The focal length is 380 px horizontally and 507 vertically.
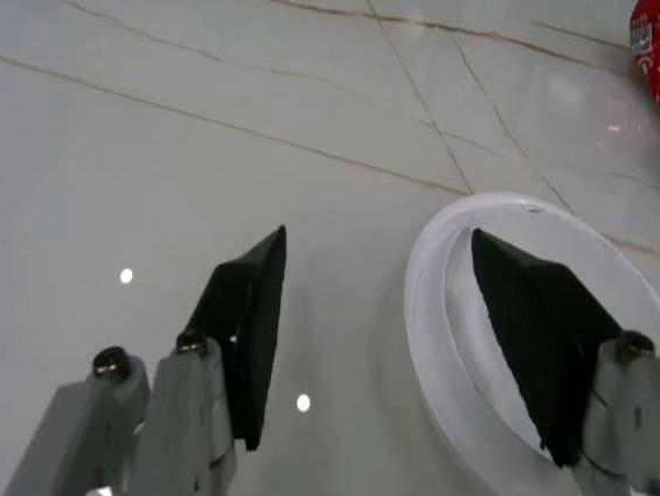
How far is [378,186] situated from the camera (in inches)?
6.44

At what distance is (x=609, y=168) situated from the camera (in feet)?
0.588

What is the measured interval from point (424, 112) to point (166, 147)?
0.126 metres

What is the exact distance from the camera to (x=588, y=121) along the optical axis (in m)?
0.197

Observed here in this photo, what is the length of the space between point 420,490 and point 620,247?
0.122 m

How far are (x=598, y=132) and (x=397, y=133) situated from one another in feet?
0.364

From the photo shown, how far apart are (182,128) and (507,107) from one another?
168mm

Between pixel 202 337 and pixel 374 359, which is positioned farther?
pixel 374 359

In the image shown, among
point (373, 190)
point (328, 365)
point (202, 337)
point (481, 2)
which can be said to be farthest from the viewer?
point (481, 2)

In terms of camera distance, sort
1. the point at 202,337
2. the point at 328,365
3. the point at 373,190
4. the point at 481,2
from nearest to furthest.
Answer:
the point at 202,337 → the point at 328,365 → the point at 373,190 → the point at 481,2

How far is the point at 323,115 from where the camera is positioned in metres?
0.185

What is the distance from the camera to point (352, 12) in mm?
238

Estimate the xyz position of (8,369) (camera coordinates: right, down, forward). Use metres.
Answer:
(-0.099, 0.028, 0.116)

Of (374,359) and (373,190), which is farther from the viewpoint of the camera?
(373,190)

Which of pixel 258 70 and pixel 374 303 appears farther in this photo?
pixel 258 70

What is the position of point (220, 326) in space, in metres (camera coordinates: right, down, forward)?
(-0.028, 0.015, 0.095)

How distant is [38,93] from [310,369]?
0.554ft

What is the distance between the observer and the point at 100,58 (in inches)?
7.75

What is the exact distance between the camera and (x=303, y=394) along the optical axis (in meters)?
0.117

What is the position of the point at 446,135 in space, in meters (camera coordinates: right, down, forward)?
(0.058, -0.042, 0.184)

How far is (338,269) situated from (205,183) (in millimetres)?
64

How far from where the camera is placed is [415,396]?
12.1cm

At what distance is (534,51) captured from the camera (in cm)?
22.9
